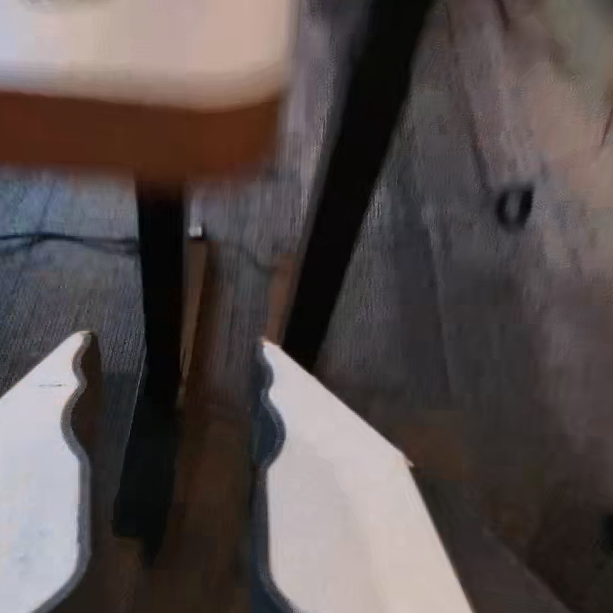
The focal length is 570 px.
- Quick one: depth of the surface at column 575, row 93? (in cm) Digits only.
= 161.4
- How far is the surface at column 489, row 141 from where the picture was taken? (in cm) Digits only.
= 142.9
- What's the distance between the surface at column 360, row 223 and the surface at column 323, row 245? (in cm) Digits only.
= 4.3
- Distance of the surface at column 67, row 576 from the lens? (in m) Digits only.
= 0.063
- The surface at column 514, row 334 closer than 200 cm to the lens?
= yes
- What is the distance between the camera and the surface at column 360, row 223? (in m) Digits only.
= 0.625
